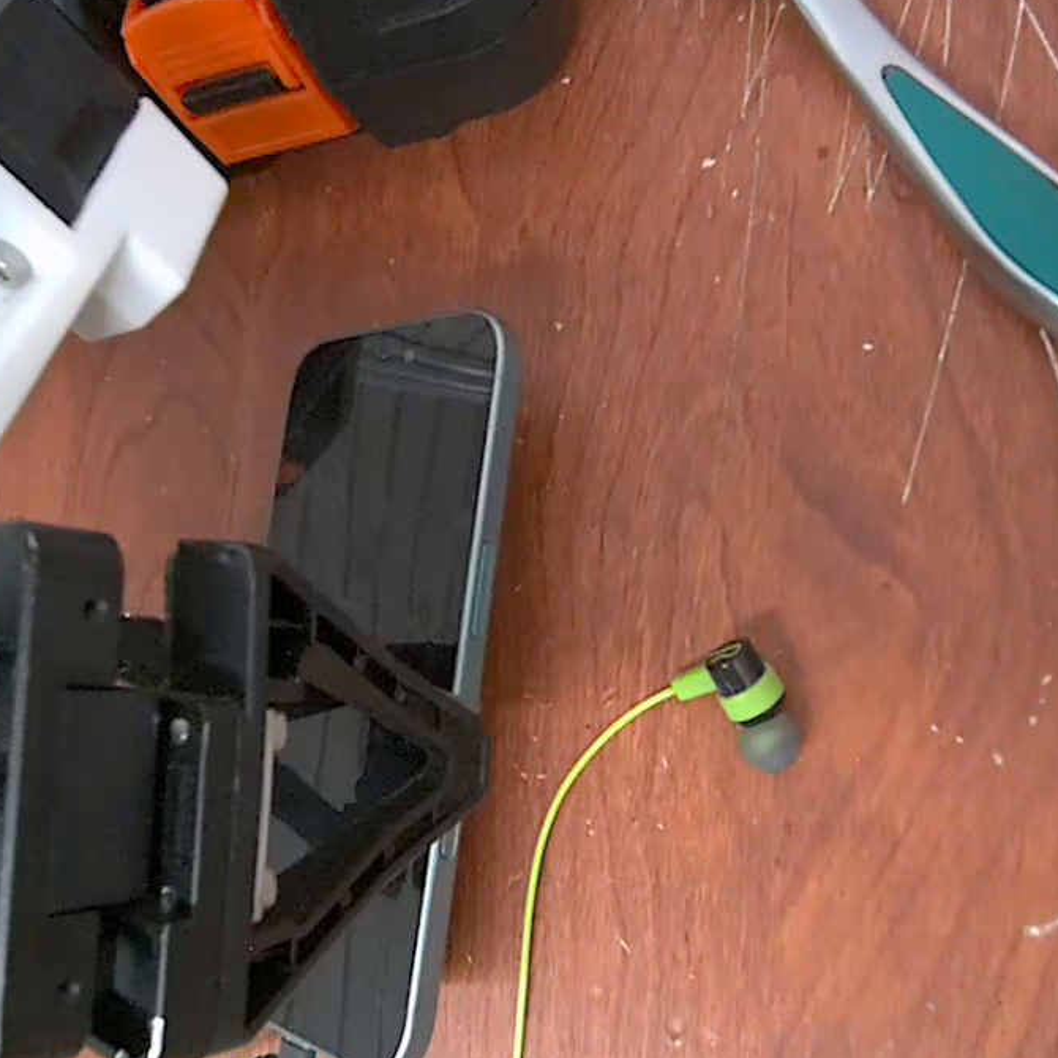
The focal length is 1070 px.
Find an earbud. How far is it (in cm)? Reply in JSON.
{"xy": [735, 671], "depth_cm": 20.8}
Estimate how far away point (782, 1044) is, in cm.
20.6
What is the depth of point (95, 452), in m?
0.292
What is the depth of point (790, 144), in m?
0.231
